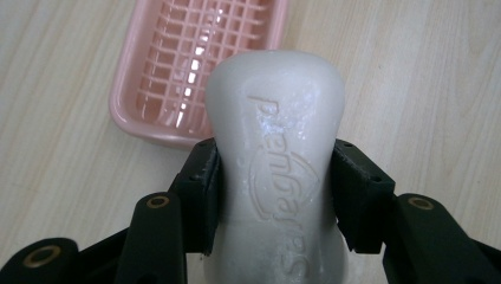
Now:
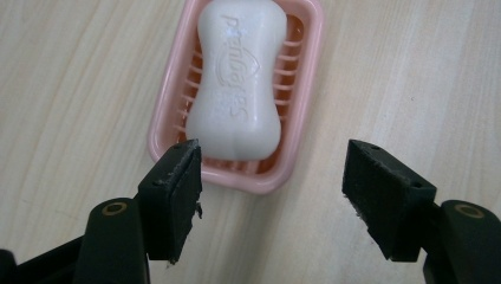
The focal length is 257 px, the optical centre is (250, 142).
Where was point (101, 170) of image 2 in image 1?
[62, 141]
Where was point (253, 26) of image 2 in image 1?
moved
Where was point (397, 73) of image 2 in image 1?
[365, 42]
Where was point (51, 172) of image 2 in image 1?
[7, 143]
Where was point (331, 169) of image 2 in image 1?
hidden
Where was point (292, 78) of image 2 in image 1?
[260, 42]
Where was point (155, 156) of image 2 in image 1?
[117, 119]
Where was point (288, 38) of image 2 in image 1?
[257, 2]
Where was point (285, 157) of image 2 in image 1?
hidden
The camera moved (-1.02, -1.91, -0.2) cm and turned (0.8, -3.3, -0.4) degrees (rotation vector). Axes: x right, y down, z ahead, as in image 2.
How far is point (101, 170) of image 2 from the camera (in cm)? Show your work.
Match in image 1: (62, 141)
Lens distortion: small
Without the rotation = (62, 141) rotated by (-0.8, 3.3, 0.4) degrees = (84, 143)
Shift in y = 143 - 170 = -27 px
Pixels from centre = 143 - 142 = 1 px
Depth = (focal length * move down - pixels from centre * move ahead) / shift = (257 * (-1.91) - 1 * (-0.2)) / (-27) = (-490.87 - (-0.2)) / (-27) = -490.67 / (-27) = 18.2 cm
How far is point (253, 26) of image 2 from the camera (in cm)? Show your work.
Match in image 1: it moved, so can't triangulate
Estimated depth: about 13.2 cm
